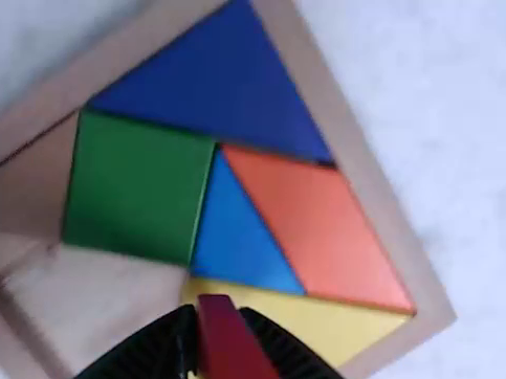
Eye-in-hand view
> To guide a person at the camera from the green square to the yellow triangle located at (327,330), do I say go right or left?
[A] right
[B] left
A
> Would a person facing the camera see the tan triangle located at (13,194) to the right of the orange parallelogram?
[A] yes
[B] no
A
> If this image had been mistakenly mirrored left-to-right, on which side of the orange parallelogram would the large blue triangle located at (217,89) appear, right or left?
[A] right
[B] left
A
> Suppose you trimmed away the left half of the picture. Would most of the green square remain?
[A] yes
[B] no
B
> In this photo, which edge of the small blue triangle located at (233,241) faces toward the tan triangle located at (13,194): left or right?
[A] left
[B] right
A
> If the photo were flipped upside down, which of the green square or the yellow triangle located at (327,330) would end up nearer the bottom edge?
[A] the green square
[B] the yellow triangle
A
